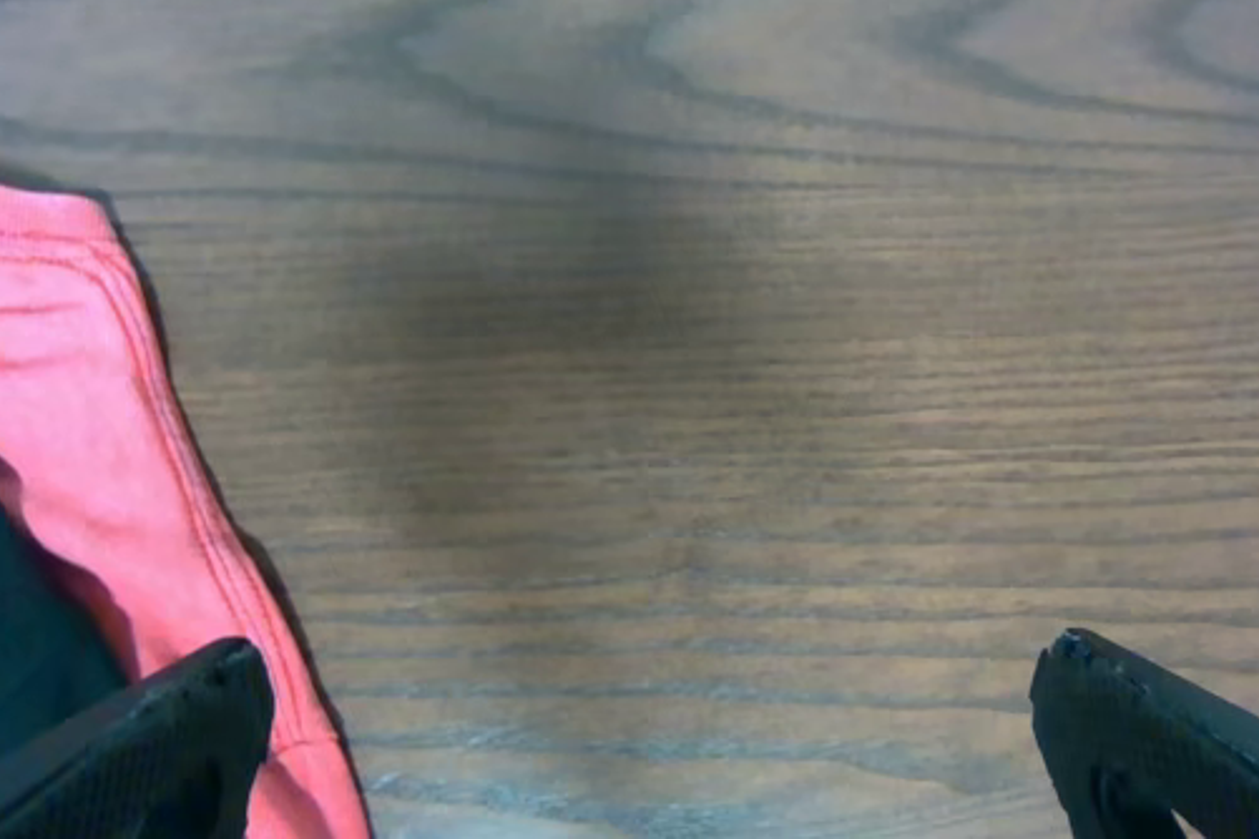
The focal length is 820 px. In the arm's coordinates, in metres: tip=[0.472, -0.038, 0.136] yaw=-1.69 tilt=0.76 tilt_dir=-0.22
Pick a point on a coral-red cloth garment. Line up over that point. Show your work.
Coral-red cloth garment: pixel (13, 337)
Going straight down, the gripper lands at: (601, 656)
Error right in the picture ≈ -0.170 m
Error up in the picture ≈ 0.084 m
Picture right, in the arm's axes = (cos(yaw), sin(yaw)) = (cos(-1.69), sin(-1.69)) = (-0.119, -0.993)
Picture up, in the arm's axes = (-sin(yaw), cos(yaw)) = (0.993, -0.119)
Move = error right * picture right + error up * picture up = -0.170 * (-0.119, -0.993) + 0.084 * (0.993, -0.119) = (0.104, 0.159) m
Goal = tip + move = (0.472, -0.038) + (0.104, 0.159) = (0.576, 0.121) m
Distance to move = sqrt(0.104^2 + 0.159^2) = 0.190 m
Lined up to begin with (within 0.02 m)? 0.190 >= 0.02, so no
